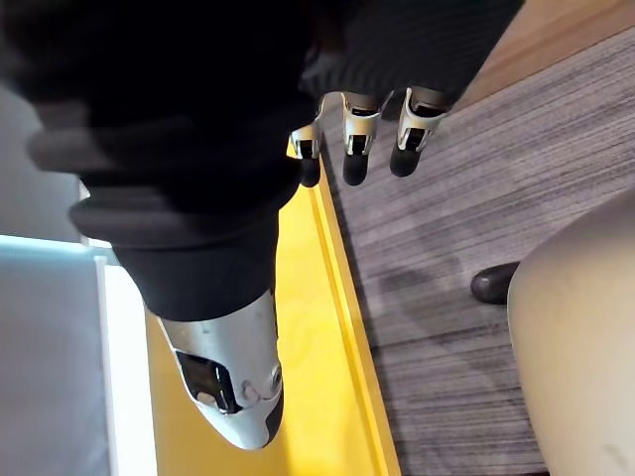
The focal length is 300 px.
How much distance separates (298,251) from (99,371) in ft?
2.337

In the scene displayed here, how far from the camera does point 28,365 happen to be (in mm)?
691

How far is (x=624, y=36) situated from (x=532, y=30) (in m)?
0.193

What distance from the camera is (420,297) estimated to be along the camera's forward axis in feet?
1.954

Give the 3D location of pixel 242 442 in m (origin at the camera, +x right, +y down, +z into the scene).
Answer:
(-0.018, 0.051, 0.079)

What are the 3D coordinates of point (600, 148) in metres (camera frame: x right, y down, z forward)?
(0.474, -0.162, 0.493)

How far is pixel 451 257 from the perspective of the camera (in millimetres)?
578

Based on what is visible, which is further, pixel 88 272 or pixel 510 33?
pixel 88 272

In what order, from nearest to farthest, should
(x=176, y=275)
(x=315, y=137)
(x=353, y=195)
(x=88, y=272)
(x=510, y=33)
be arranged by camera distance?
1. (x=176, y=275)
2. (x=315, y=137)
3. (x=510, y=33)
4. (x=353, y=195)
5. (x=88, y=272)

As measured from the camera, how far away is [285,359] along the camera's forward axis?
48.0 cm

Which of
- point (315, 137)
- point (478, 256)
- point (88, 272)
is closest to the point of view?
point (315, 137)

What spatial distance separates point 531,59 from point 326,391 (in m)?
0.645

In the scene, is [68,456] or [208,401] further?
[68,456]

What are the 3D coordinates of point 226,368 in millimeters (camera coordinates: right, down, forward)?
(-18, 25, 64)

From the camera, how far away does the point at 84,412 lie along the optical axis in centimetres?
75.0

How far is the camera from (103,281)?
0.896 meters

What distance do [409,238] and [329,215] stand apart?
0.208 metres

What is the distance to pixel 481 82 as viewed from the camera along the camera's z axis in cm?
55.0

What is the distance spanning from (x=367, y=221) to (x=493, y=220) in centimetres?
23.6

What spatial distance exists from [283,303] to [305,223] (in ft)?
0.448

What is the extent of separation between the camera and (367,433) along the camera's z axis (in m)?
0.410

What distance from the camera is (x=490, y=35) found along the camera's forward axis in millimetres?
63
